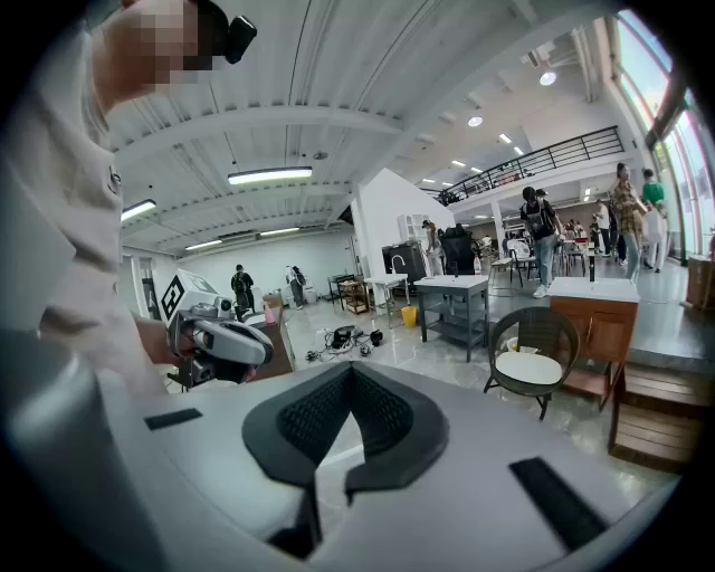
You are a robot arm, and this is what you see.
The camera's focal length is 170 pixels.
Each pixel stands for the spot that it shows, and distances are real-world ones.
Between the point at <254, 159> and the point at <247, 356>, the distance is 300cm.
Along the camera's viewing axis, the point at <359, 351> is 214cm out.
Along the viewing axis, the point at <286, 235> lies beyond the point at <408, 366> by 380cm.
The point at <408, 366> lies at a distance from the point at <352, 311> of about 256cm.
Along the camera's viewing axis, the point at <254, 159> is 198cm out.
